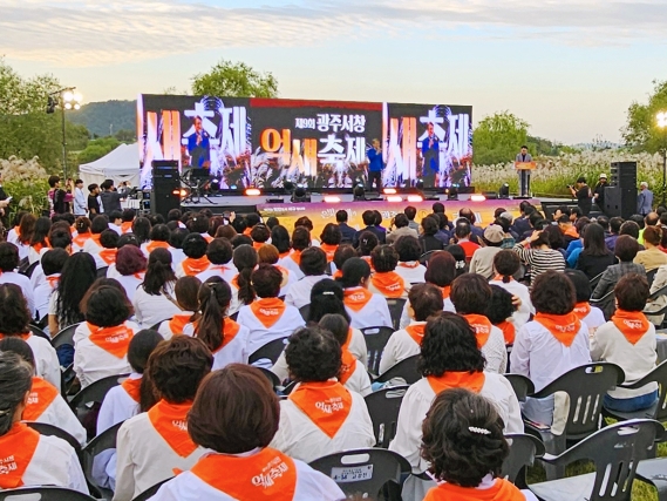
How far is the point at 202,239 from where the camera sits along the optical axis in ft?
23.7

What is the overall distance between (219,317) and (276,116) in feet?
58.1

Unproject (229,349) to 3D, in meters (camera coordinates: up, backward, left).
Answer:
(-0.60, -4.54, 0.64)

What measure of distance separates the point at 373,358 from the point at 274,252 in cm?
203

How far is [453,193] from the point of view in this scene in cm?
1957

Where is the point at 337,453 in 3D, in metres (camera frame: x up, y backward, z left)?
(-0.74, -2.72, -0.01)

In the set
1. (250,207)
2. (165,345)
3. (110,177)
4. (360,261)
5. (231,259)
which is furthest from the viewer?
(110,177)

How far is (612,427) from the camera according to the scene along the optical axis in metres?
2.98

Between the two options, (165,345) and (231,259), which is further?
(231,259)

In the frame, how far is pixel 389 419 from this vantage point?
12.6 feet

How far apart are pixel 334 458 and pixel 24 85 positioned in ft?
172

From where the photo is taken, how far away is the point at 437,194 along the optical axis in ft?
74.1

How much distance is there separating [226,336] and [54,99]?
2156 cm

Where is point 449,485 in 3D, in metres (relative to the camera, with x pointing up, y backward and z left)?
(-0.68, -2.15, -0.34)

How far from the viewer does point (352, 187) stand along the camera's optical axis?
22.4 m

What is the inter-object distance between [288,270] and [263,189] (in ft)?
45.8

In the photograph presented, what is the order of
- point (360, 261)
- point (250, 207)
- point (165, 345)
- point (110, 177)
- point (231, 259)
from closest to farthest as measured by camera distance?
point (165, 345) → point (360, 261) → point (231, 259) → point (250, 207) → point (110, 177)

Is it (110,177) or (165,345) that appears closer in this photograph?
(165,345)

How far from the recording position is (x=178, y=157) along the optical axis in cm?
2036

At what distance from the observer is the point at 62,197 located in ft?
53.0

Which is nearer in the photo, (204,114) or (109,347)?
(109,347)

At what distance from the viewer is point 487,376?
3419 millimetres

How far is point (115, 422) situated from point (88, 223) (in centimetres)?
673
